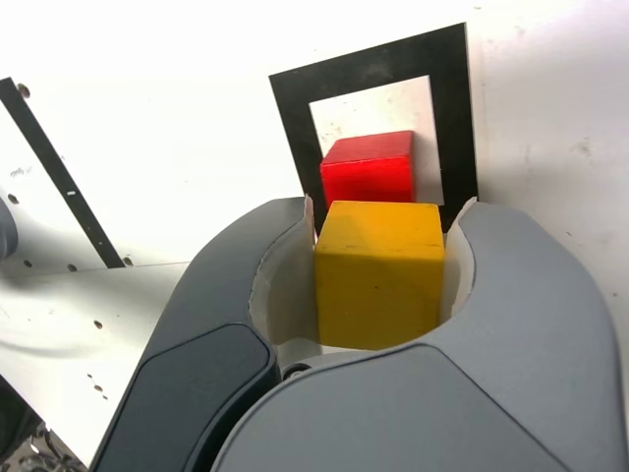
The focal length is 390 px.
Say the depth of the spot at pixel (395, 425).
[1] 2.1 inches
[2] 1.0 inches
1

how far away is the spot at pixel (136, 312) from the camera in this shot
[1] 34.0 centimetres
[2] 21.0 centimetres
1

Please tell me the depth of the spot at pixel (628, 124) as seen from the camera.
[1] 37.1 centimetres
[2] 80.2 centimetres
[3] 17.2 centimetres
3

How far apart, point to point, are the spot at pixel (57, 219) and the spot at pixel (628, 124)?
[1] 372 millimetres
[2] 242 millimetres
1

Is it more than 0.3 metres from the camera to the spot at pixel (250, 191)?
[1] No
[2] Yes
1

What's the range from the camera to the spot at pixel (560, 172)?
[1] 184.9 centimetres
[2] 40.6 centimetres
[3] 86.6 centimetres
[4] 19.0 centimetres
4

